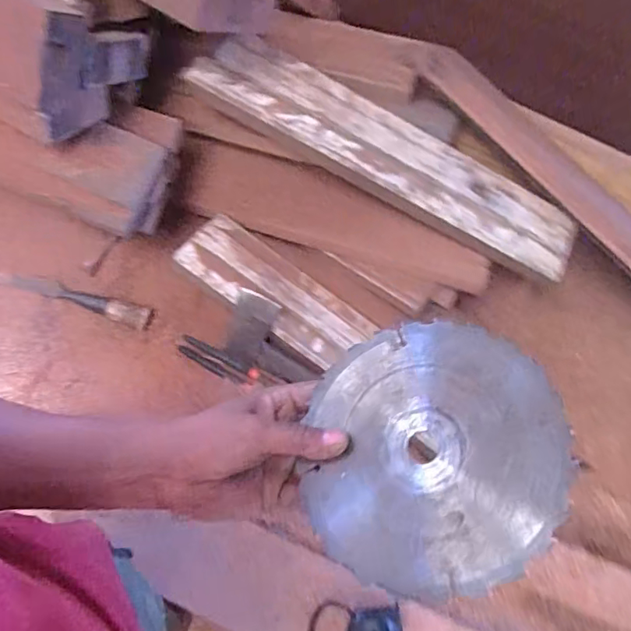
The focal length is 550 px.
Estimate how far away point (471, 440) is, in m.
0.339
